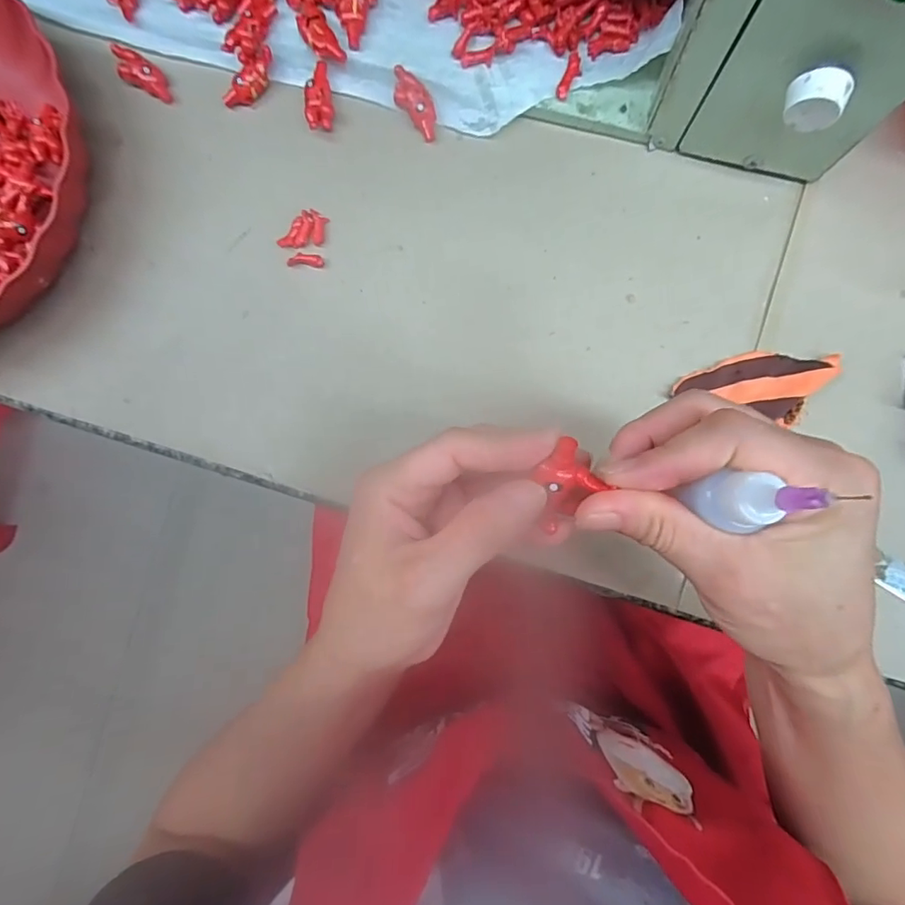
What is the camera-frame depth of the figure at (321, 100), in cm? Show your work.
Edge pixels: (318, 60), (320, 130)
Actual span across the line of sight: about 4.5 cm
Span in pixels = sqrt((320 - 318)^2 + (130 - 60)^2) = 70 px
Focal length: about 510 px
Depth = focal length * actual span / span in pixels = 510 * 4.5 / 70 = 32.8 cm
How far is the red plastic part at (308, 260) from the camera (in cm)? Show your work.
Edge pixels: (287, 259), (325, 261)
Actual span across the line of sight: about 2.4 cm
Span in pixels = sqrt((325 - 287)^2 + (261 - 259)^2) = 38 px
Depth = focal length * actual span / span in pixels = 510 * 2.4 / 38 = 32.2 cm
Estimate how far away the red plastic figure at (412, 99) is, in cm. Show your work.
Edge pixels: (397, 65), (433, 141)
Actual span across the line of sight: about 5.3 cm
Span in pixels = sqrt((433 - 397)^2 + (141 - 65)^2) = 84 px
Depth = focal length * actual span / span in pixels = 510 * 5.3 / 84 = 32.2 cm
